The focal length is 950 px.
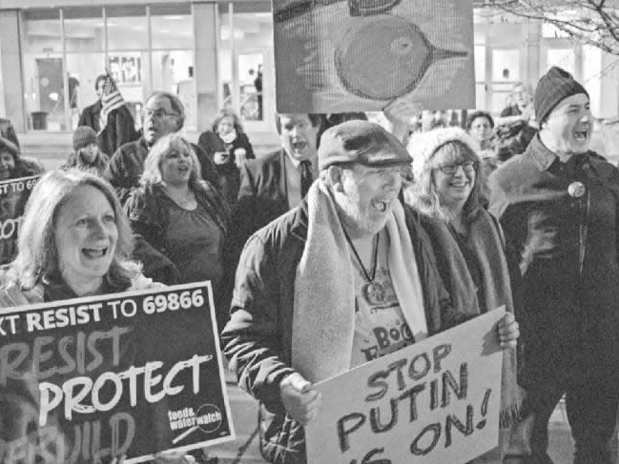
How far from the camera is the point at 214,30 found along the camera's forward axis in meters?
20.5

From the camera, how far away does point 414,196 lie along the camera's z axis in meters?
4.09

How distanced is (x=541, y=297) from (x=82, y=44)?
19157 mm

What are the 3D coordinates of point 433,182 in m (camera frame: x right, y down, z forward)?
(0.55, -0.22, 4.22)

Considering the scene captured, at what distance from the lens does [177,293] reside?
297cm

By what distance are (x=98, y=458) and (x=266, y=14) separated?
18.9 m

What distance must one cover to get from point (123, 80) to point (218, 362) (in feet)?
63.6

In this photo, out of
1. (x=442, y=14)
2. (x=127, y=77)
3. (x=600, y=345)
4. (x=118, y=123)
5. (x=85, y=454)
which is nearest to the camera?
(x=85, y=454)

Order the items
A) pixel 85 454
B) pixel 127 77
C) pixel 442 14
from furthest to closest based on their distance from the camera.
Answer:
pixel 127 77
pixel 442 14
pixel 85 454

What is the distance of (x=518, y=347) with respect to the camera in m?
4.21

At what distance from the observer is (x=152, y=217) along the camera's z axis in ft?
18.5

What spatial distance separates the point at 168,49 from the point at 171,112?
47.8ft

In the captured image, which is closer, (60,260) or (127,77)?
(60,260)

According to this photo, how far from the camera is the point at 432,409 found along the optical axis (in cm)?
321

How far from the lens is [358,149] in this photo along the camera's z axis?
9.86ft

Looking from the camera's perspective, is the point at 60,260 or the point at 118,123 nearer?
the point at 60,260

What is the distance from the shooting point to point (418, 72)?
3640 millimetres

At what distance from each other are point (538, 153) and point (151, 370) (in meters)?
2.29

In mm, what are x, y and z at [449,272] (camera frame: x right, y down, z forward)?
(548, 157, 3704)

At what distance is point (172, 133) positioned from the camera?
6.28 metres

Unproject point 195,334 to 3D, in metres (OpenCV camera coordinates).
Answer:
(-0.36, 0.32, 2.97)

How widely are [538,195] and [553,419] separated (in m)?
2.39

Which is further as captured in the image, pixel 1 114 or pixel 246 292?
pixel 1 114
